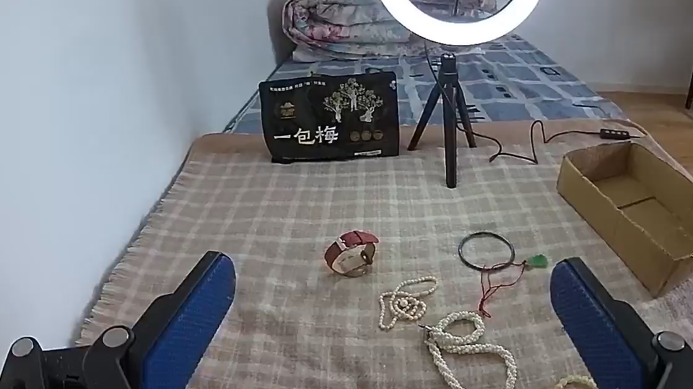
(1) When carrying the red-strapped wristwatch past obstacles, does the arm need more clearance than with the black snack bag @ column 322, row 117?
Solution: no
(2) Shooting from very close at one fixed distance, which of the red-strapped wristwatch or the black snack bag @ column 322, row 117 would need fewer photos stitched together to cover all of it?
Solution: the red-strapped wristwatch
